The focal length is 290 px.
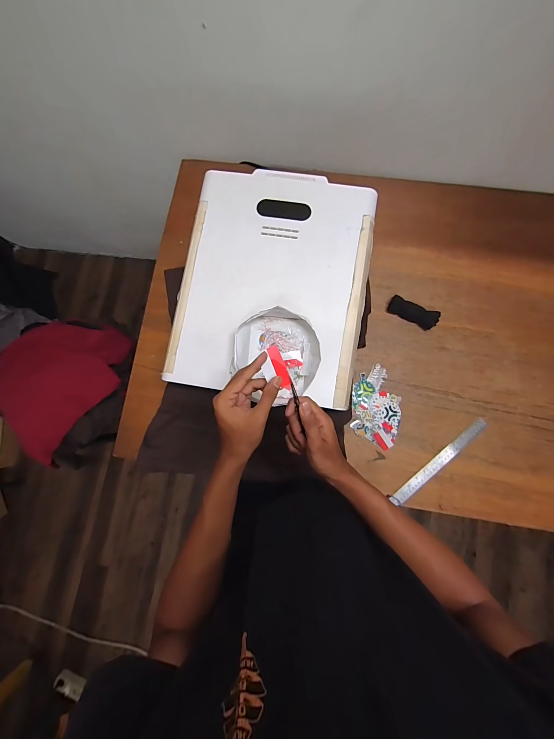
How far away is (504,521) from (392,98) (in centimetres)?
119.8

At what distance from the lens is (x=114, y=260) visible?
1.76 m

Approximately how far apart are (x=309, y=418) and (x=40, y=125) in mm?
1626

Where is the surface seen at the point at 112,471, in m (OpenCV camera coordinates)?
(-0.872, 0.541, 1.533)

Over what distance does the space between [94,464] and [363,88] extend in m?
1.93

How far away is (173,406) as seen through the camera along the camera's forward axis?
2.279 feet

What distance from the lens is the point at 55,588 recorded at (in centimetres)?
146.6

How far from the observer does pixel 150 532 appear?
4.961 ft

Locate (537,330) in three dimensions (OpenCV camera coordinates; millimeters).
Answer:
(698, -104, 776)

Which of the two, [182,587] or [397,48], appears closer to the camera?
[182,587]

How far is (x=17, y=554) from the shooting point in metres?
1.48

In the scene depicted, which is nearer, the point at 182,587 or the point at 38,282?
the point at 182,587

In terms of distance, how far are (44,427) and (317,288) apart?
0.95 metres

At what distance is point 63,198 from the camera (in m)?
1.49

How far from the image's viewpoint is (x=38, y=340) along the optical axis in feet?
3.07

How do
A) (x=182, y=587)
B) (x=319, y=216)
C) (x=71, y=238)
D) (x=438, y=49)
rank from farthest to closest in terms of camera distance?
(x=71, y=238) → (x=438, y=49) → (x=319, y=216) → (x=182, y=587)

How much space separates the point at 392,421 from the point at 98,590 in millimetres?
1716

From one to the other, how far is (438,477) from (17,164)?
2.07 meters

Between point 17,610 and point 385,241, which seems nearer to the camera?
point 385,241

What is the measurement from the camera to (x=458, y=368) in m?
0.77

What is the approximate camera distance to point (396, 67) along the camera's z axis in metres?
0.80

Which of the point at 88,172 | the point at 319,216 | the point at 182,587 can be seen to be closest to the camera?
the point at 182,587

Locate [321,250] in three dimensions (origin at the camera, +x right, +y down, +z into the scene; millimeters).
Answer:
(98, -263, 641)
